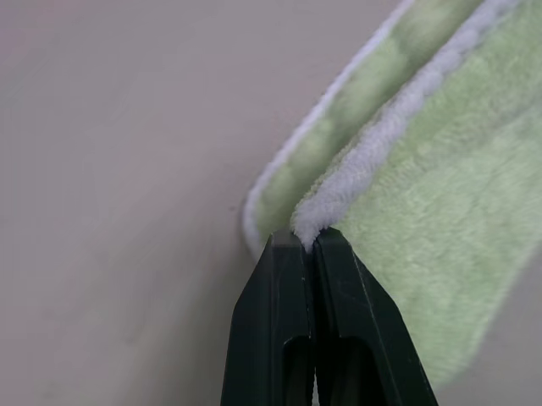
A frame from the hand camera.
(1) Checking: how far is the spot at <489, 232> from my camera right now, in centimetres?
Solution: about 11.2 cm
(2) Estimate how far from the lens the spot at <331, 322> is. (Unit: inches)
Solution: about 2.4 in
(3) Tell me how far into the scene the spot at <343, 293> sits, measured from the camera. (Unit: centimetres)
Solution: about 6.6 cm
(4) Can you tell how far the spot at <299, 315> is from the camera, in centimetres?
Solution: about 6.2 cm
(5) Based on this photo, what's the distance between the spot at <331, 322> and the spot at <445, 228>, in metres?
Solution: about 0.069 m
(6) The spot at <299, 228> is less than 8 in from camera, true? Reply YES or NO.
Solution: YES
